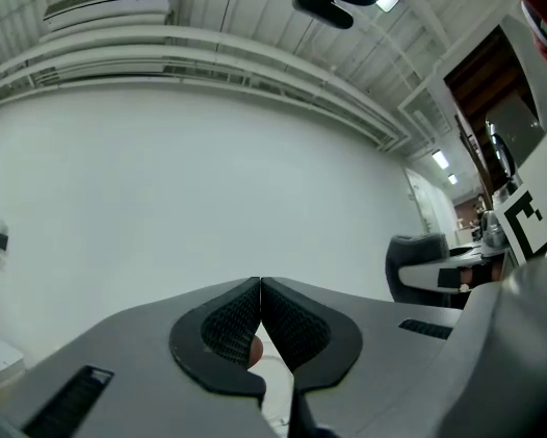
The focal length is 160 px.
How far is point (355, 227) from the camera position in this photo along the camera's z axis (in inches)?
50.39

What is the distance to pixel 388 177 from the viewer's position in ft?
6.396

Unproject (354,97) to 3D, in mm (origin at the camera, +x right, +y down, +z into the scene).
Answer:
(912, -1280, 1324)

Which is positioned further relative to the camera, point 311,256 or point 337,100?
point 337,100

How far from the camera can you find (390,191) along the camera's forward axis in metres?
1.834

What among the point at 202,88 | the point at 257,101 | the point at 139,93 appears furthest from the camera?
the point at 257,101

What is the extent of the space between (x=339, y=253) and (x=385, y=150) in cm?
217.0

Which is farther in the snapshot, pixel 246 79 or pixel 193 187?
pixel 246 79

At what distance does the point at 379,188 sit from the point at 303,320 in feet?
6.882

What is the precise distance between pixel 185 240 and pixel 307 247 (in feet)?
2.375

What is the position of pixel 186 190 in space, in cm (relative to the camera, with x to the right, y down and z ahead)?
(-48.7, -15.2, 79.0)

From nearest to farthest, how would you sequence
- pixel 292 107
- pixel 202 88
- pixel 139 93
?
1. pixel 139 93
2. pixel 202 88
3. pixel 292 107

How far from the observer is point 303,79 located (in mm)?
1097

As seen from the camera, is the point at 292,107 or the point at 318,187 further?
the point at 292,107

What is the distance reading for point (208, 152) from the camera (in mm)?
918

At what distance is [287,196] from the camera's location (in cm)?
107.5

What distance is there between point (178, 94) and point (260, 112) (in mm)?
766

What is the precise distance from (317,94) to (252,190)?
119.6cm

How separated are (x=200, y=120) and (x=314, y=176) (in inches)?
40.15

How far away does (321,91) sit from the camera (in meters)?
1.196

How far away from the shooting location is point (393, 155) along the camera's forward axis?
2389 mm

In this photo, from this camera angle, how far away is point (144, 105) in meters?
0.788

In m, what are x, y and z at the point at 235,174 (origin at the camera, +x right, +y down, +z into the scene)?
(-0.242, -0.286, 0.955)
